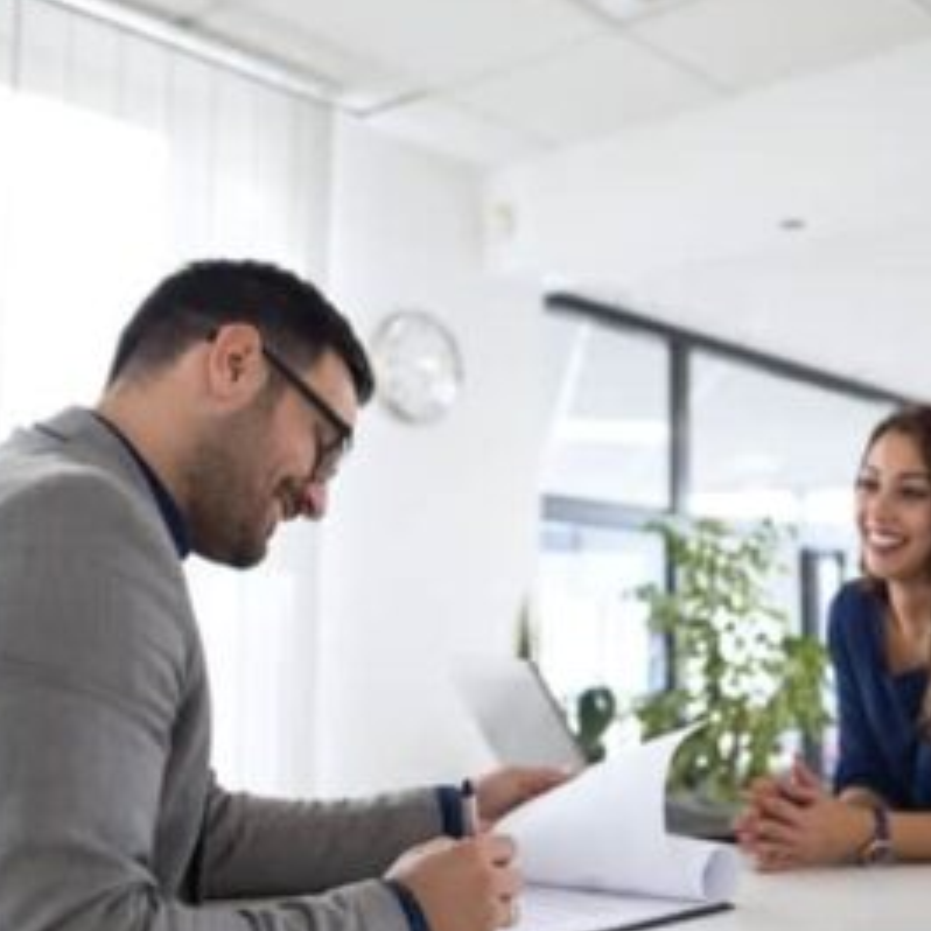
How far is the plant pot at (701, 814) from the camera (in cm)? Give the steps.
Edges: (665, 810), (735, 824)
True size ≈ 13.3 cm
Size in the image = √((735 − 665)² + (824 − 810)²) = 71 px
Focal length ≈ 1250 px
Distance = focal length × true size ÷ size in the image = 1250 × 13.3 ÷ 71 = 234.2 cm
